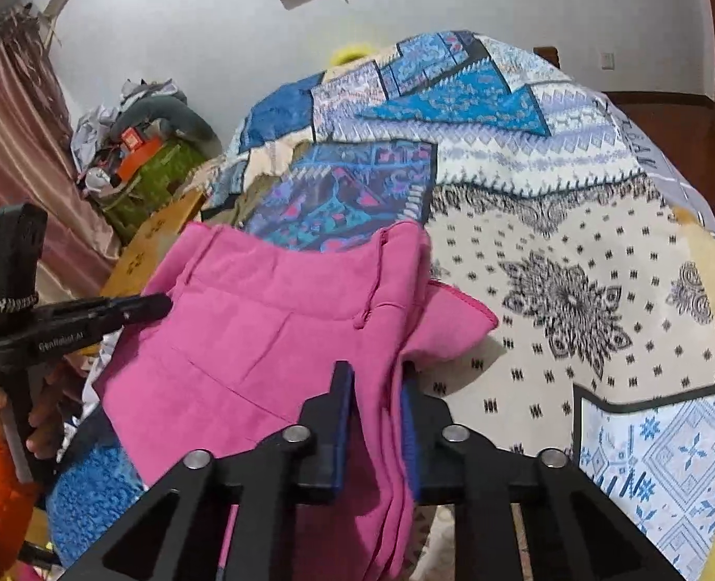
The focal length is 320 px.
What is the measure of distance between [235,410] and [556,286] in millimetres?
209

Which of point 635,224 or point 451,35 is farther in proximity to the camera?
point 451,35

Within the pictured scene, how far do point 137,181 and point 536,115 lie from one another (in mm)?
1691

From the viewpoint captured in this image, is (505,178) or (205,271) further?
(505,178)

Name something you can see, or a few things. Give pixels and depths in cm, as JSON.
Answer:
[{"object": "pink pants", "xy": [276, 324], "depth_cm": 17.2}]

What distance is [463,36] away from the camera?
478mm

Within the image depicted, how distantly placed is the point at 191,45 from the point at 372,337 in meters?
1.839

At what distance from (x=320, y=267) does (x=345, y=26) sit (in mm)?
1484

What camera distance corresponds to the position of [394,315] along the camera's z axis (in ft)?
0.438

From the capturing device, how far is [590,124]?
10.89 inches

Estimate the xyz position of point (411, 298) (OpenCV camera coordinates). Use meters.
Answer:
(0.023, 0.003, 0.140)

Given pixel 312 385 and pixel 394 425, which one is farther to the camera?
pixel 312 385

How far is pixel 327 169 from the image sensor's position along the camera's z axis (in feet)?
1.123

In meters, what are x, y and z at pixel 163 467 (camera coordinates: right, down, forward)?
(-0.106, 0.094, 0.132)

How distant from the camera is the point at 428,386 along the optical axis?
13.9 centimetres

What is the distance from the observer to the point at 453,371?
5.61 inches

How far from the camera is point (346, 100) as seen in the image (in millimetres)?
629

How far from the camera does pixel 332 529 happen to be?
0.086 m
